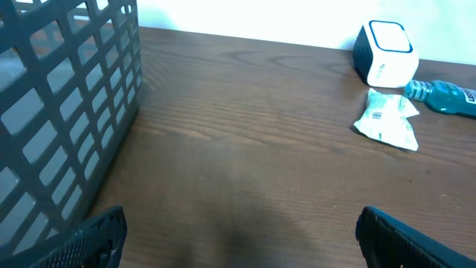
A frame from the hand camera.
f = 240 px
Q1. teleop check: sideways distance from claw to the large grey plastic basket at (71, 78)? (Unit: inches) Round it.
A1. Left 5 in

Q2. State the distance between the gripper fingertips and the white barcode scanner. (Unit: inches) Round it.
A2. 18 in

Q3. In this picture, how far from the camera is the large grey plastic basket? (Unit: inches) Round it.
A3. 7 in

